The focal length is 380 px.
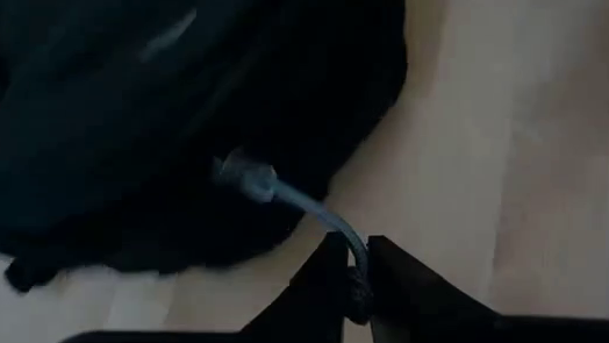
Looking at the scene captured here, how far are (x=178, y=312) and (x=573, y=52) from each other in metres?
0.27

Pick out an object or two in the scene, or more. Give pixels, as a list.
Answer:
- thin grey pull cord (310, 205)

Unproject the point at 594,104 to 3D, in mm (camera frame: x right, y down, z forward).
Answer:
(145, -34, 185)

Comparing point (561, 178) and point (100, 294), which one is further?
point (100, 294)

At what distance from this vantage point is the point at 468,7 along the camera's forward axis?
8.72 inches

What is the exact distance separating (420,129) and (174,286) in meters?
0.18

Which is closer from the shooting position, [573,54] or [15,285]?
[573,54]

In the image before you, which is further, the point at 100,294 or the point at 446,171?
the point at 100,294

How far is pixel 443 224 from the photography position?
7.54 inches

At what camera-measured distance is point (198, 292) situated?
229 mm

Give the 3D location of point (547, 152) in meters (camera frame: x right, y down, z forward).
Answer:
(0.122, -0.009, 0.186)

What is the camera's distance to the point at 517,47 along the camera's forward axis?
206 mm

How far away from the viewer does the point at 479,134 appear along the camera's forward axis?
0.20 metres

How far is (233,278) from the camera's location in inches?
8.85

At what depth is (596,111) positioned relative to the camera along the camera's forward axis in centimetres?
18.4

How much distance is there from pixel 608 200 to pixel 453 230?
71 mm

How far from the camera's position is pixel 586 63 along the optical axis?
19.2 cm
